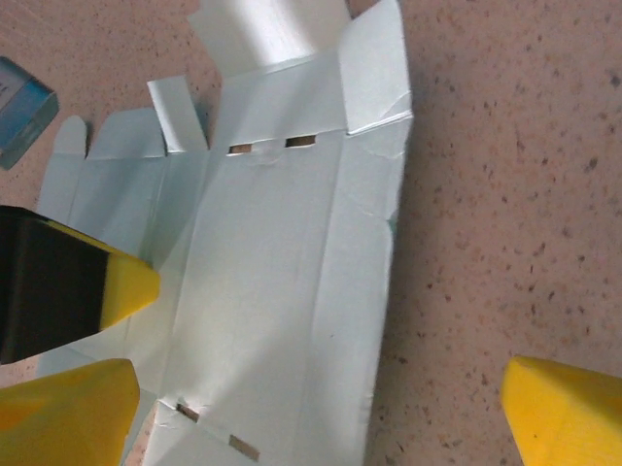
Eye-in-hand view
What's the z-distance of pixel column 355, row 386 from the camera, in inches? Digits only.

5.7

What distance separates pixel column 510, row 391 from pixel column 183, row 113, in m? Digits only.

0.225

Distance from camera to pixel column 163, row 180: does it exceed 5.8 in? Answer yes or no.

Yes

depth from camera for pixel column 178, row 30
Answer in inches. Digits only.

10.9

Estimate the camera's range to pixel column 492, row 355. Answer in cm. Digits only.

13.9

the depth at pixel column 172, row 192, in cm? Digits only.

24.2

